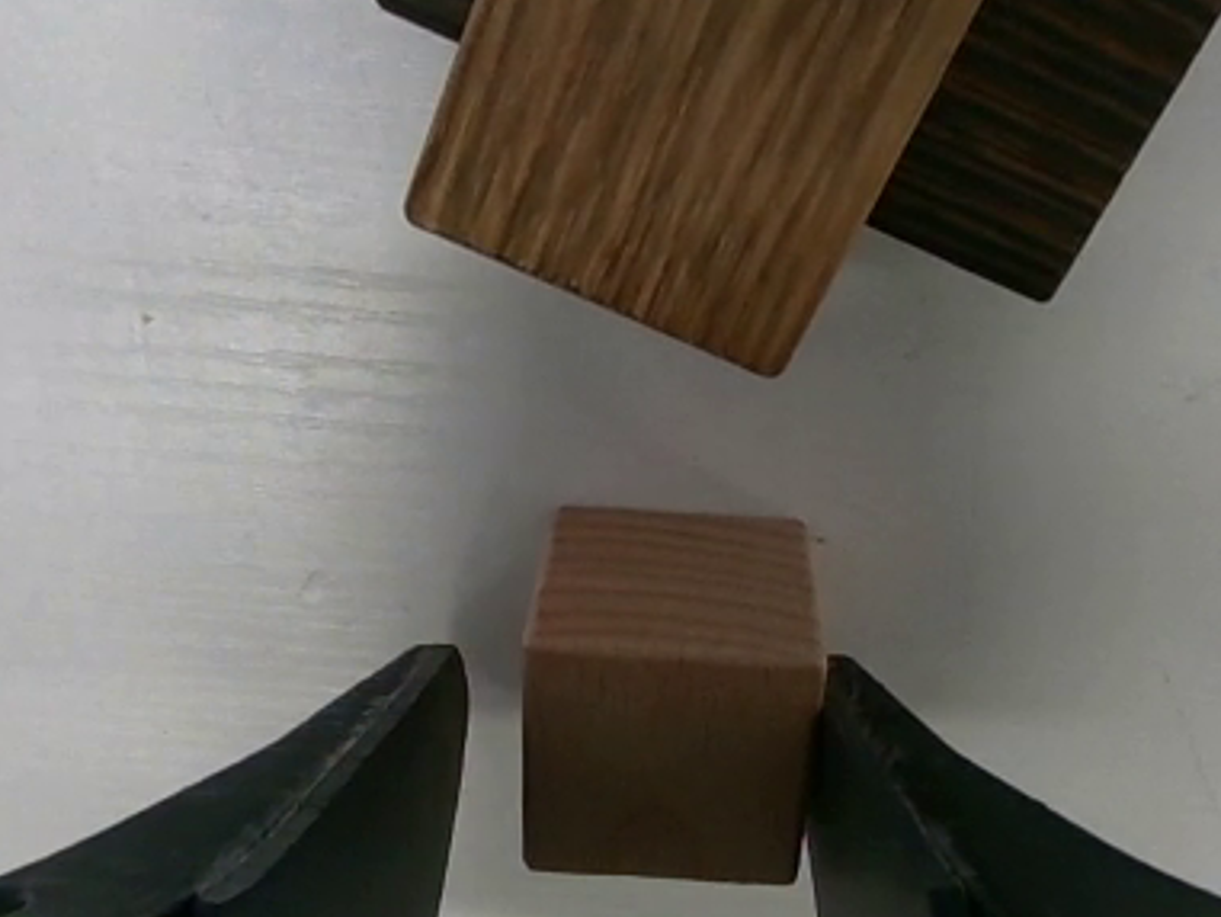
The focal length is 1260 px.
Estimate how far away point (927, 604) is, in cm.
15.3
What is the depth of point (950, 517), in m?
0.15
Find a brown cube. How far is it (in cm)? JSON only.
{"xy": [668, 694], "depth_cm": 12.4}
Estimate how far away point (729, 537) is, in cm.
14.3
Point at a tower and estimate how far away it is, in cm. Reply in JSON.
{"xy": [754, 36], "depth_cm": 8.0}
